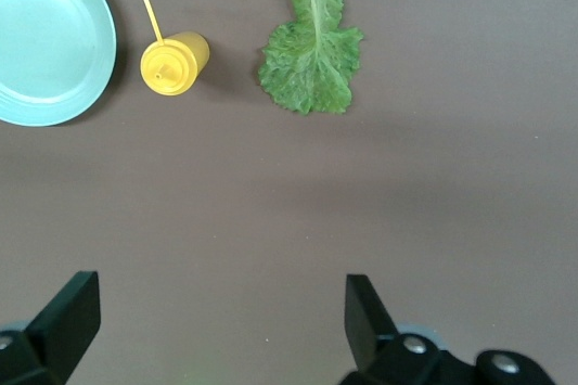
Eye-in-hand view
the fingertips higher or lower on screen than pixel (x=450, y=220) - Lower
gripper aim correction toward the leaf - Right 7 centimetres, up 9 centimetres
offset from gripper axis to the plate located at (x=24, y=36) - Left 25 centimetres, up 13 centimetres
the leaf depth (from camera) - 47 centimetres
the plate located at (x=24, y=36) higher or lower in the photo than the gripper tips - Higher
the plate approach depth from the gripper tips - 33 centimetres
